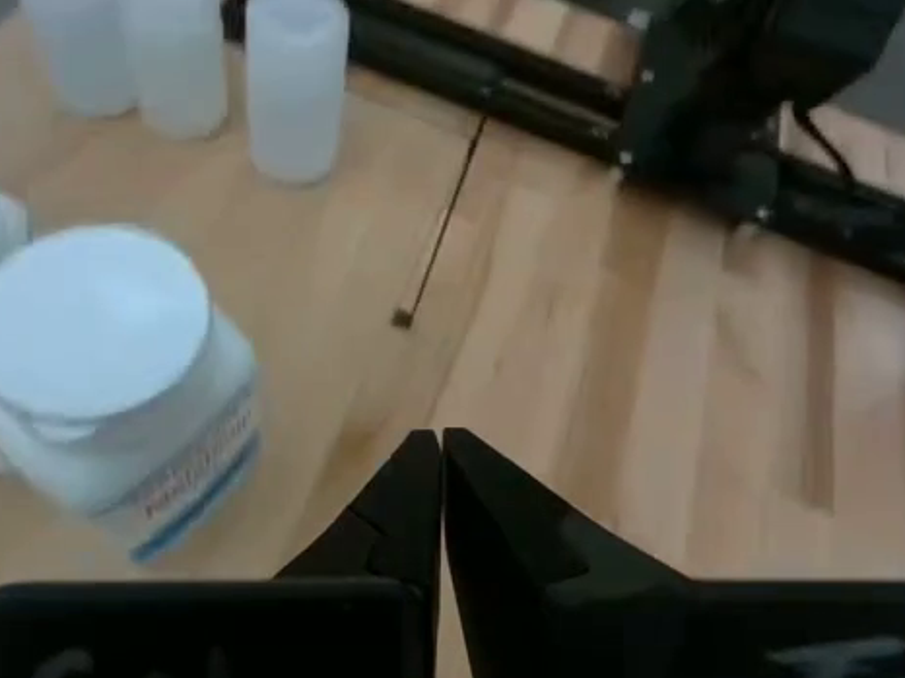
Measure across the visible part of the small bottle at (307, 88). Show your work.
Actual size ≈ 3.2 cm
Edge pixels: (247, 88), (344, 88)
Apparent size = 344 - 247 = 97 px
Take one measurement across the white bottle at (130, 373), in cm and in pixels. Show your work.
Actual size ≈ 5.0 cm
Edge pixels: (8, 460), (219, 311)
Apparent size = sqrt((219 - 8)^2 + (460 - 311)^2) = 258 px
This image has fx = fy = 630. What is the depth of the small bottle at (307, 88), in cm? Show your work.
Depth = focal length * actual size / apparent size = 630 * 3.2 / 97 = 20.8 cm
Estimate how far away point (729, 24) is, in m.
0.389
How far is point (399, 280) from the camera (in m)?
0.224
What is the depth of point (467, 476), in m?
0.086
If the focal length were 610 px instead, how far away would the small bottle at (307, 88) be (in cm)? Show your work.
Depth = focal length * actual size / apparent size = 610 * 3.2 / 97 = 20.1 cm
